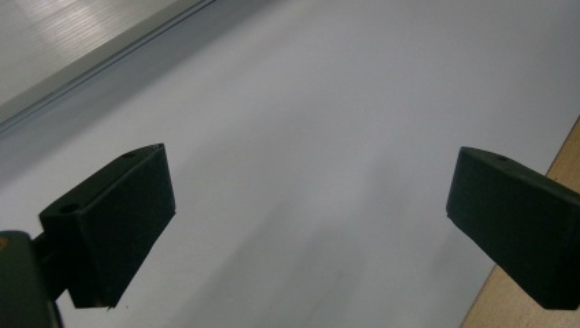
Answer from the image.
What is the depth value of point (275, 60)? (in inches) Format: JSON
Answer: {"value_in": 7.8}
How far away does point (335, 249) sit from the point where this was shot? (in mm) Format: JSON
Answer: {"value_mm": 131}
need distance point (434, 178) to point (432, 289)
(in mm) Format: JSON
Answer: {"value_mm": 52}
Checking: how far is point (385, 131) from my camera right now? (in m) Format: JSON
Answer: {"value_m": 0.162}
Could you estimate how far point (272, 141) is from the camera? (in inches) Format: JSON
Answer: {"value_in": 6.4}
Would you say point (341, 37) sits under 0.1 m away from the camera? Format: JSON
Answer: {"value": false}
